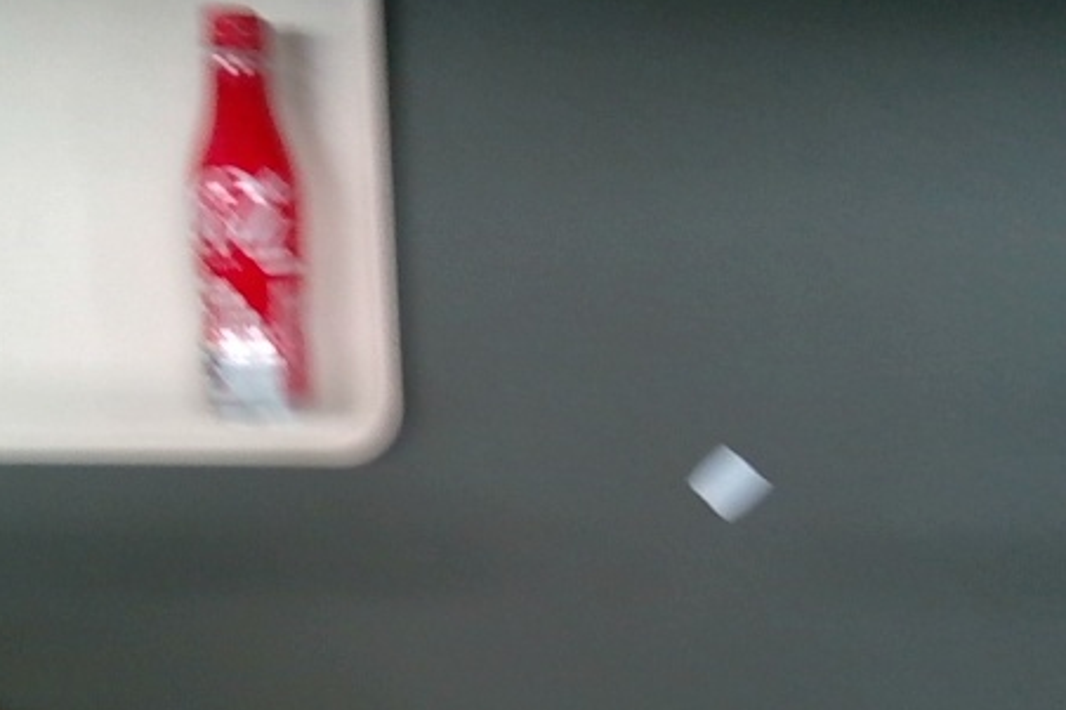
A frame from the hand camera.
Input: Which way should I slide the crop box to centre the bottle at 248,239, left or right?
Output: left
Input: What sign is the bottle at 248,239's horizontal offset from centre if leftward counts as positive, positive or negative?
Output: positive
